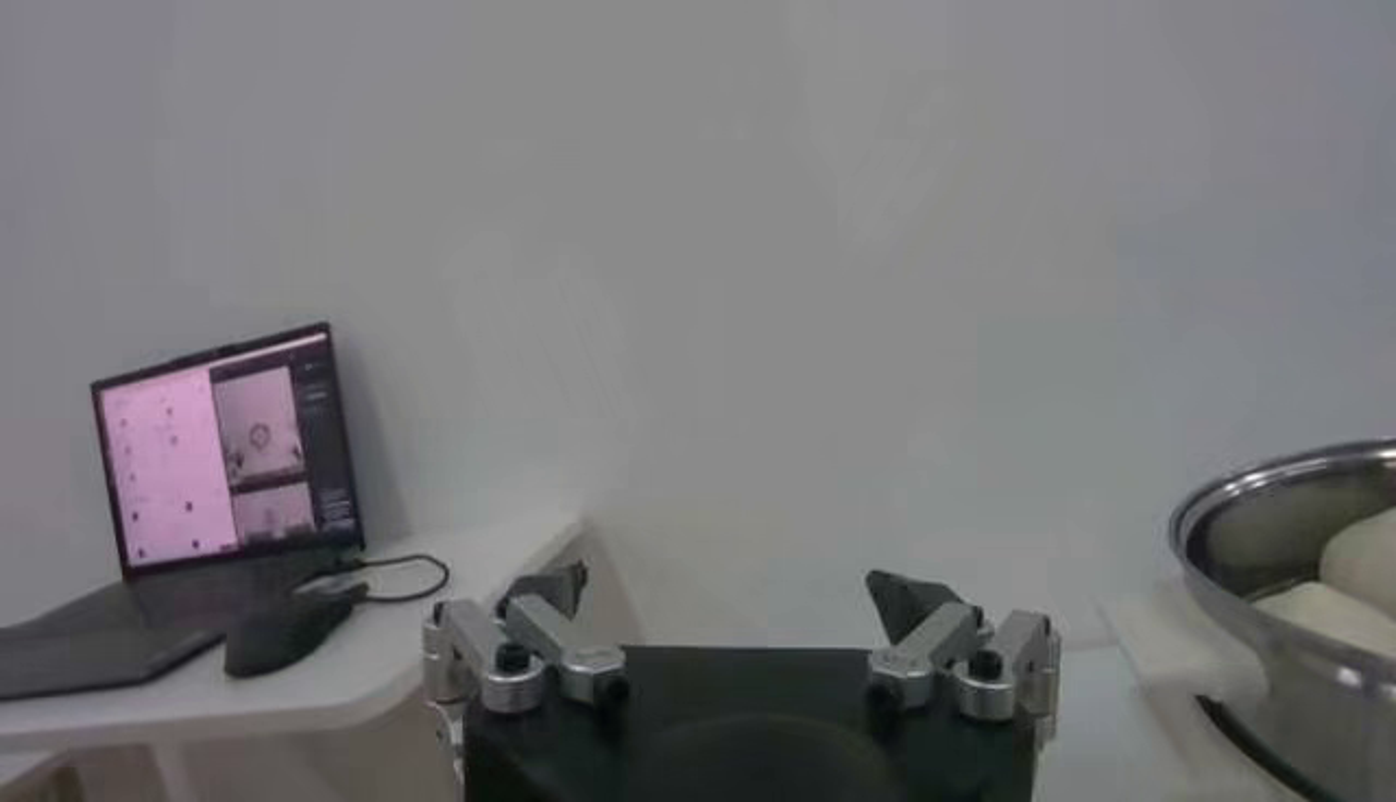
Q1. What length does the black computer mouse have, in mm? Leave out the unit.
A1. 111

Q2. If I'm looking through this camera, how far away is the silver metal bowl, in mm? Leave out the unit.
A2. 266

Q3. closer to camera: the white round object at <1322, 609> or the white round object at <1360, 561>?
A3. white round object at <1322, 609>

